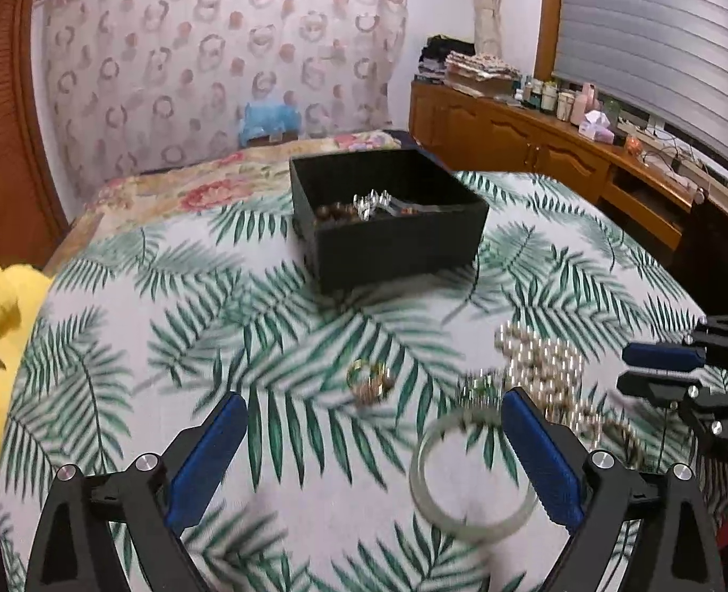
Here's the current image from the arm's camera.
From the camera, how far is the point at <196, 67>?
around 137.0cm
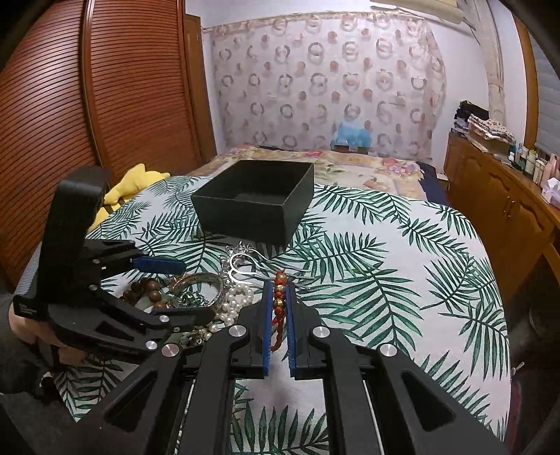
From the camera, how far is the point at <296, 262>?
around 23.0cm
